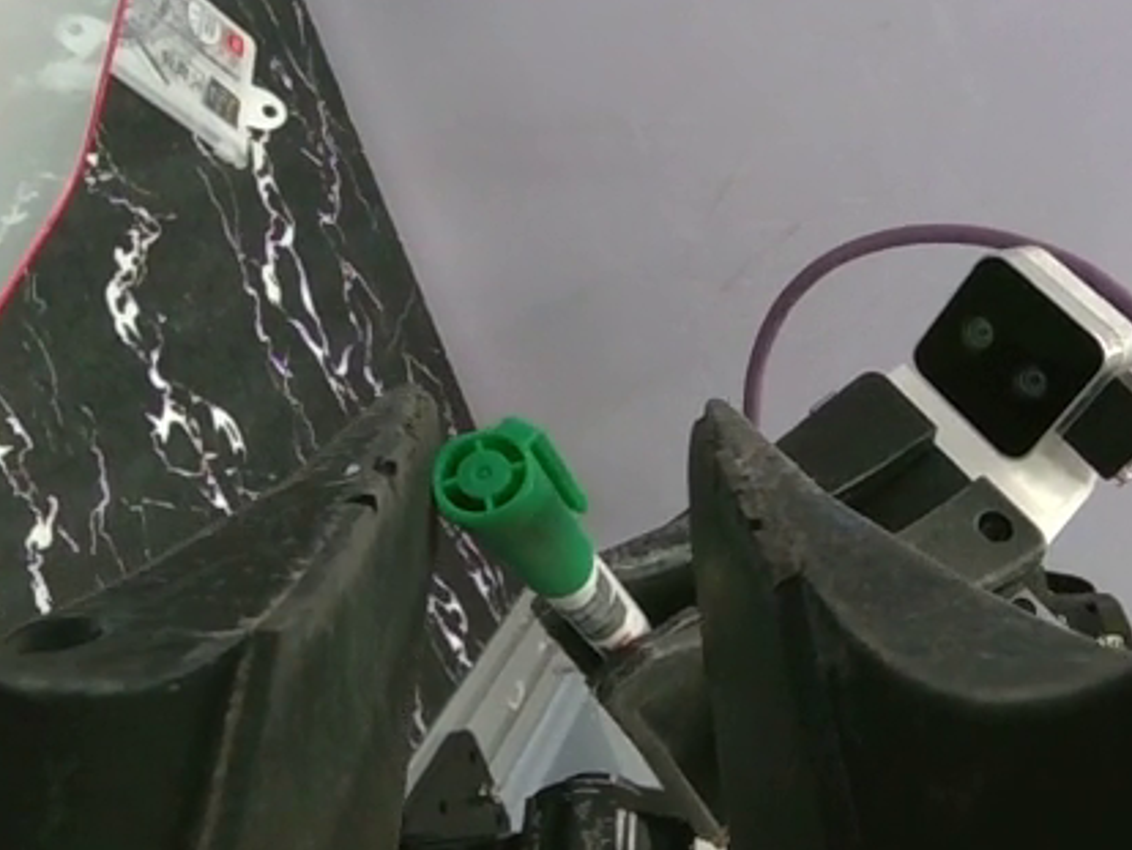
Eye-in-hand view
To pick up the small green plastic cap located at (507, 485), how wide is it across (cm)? The small green plastic cap located at (507, 485) is approximately 1.3 centimetres in width.
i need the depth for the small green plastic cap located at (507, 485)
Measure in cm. Relative to the camera, the small green plastic cap located at (507, 485) sits at a depth of 13.2 centimetres.
